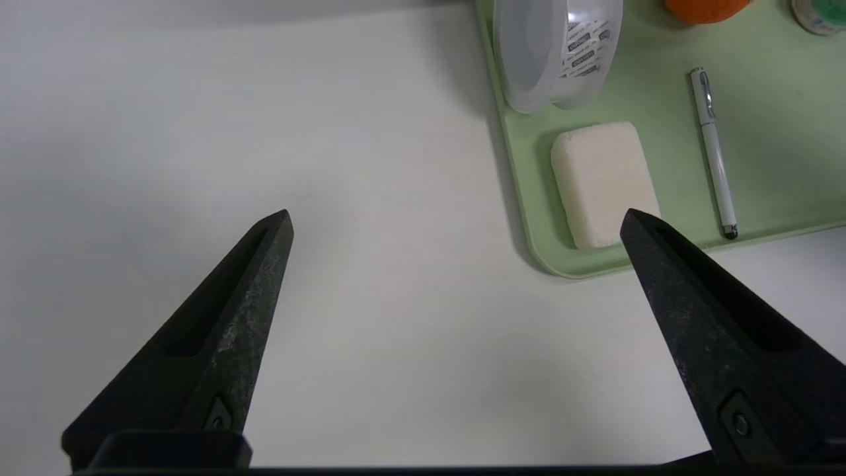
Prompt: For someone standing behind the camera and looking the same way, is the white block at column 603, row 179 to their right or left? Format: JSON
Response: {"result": "right"}

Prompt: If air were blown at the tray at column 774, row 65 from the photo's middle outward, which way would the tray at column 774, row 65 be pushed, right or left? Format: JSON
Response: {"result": "right"}

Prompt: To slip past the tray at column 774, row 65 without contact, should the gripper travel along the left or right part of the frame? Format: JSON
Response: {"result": "left"}

